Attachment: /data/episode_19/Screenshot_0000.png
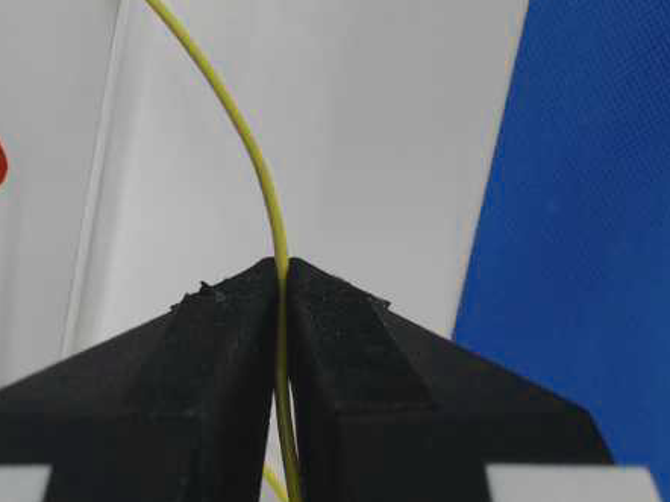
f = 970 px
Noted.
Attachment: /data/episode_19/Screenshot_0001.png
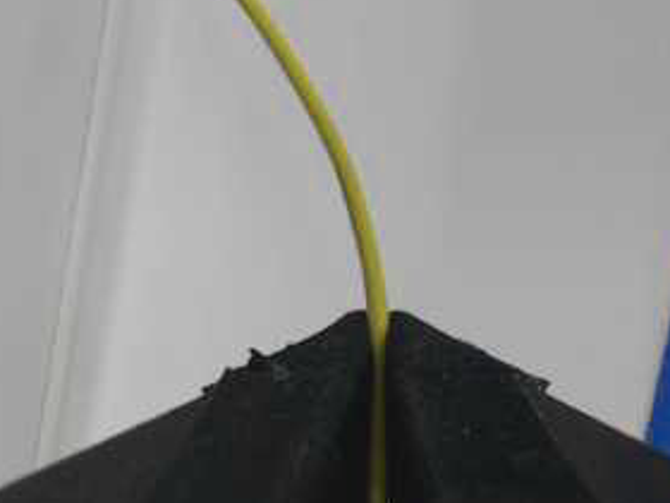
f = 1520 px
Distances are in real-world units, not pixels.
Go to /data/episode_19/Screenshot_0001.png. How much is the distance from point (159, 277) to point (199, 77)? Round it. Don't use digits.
three centimetres
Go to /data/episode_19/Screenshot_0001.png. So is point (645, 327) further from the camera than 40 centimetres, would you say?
no
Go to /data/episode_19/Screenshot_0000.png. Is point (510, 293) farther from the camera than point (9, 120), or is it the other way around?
point (510, 293)
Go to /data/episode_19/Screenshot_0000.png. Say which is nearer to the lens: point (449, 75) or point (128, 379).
point (128, 379)
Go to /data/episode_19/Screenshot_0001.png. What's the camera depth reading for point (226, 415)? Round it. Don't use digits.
eleven centimetres
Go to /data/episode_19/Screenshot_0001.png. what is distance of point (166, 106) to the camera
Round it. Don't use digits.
twenty-two centimetres
